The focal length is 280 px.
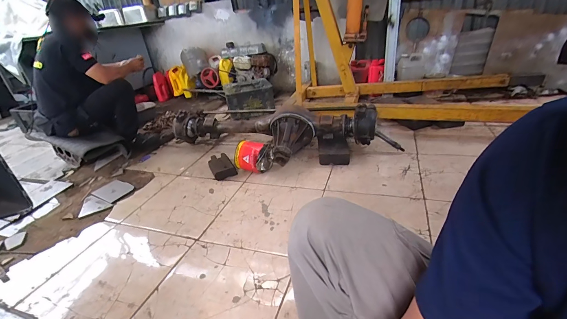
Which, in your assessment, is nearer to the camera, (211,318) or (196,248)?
(211,318)

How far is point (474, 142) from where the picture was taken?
1.408m

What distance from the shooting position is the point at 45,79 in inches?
58.29

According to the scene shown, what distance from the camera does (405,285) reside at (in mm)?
354

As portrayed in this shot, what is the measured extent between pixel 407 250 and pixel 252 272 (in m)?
0.639

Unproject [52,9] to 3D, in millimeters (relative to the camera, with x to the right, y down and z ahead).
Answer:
(-1158, -751, 1388)

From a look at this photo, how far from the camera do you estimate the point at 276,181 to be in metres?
1.376

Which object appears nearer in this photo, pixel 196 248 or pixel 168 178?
pixel 196 248

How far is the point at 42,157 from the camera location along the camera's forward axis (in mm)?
1903

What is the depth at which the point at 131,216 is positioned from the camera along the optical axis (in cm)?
123.9

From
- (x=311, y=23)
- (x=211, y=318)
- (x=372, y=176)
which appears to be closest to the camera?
(x=211, y=318)

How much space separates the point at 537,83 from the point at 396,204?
1.543m

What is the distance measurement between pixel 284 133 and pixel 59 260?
1.093m

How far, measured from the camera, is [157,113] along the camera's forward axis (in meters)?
2.579

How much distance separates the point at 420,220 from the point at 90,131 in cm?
183.3

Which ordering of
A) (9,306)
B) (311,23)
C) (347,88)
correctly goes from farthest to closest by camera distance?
(311,23), (347,88), (9,306)

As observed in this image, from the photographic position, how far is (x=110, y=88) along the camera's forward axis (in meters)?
1.659

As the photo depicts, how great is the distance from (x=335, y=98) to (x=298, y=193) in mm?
1295

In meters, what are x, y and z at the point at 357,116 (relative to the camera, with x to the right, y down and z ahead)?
(0.383, -0.222, 1.432)

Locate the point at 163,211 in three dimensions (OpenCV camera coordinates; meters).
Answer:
(-0.545, 0.235, 1.252)

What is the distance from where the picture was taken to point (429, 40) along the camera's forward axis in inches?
82.49

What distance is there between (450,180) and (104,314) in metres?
1.354

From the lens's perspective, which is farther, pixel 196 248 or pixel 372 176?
pixel 372 176
